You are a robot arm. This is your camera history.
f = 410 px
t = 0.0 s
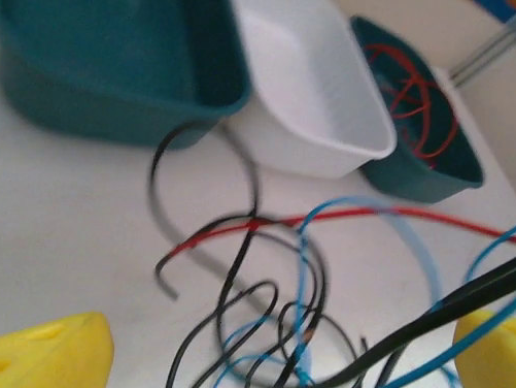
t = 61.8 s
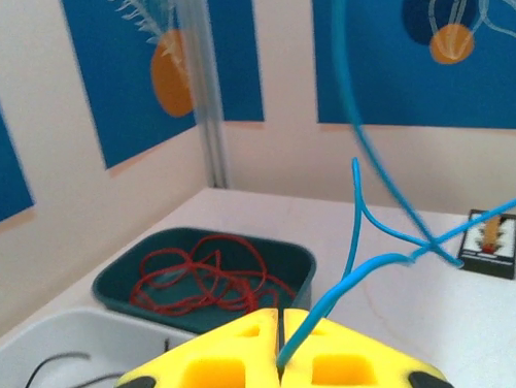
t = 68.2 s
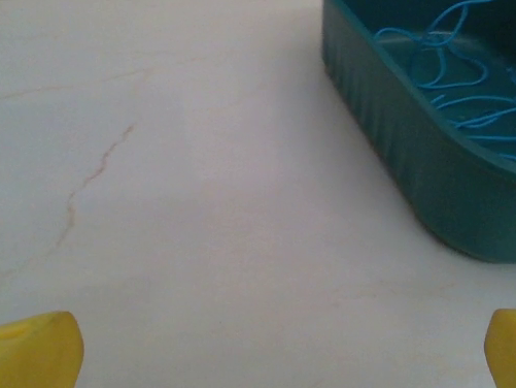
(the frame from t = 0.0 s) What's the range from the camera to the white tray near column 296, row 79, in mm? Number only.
465
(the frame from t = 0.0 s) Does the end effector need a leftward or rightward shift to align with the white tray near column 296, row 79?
right
